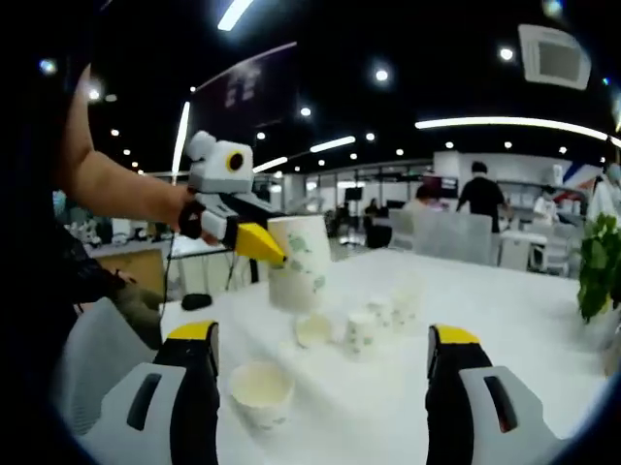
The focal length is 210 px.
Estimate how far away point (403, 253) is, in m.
1.130
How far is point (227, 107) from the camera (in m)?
0.601
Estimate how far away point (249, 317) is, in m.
0.464
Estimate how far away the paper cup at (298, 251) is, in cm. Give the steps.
Physical span ≈ 8.3 cm
Opposite edges: (298, 216), (300, 312)
Apparent span = √((300 - 298)² + (312 - 216)²) = 96 px
Distance from the camera = focal length × physical span / apparent span = 210 × 8.3 / 96 = 18.2 cm
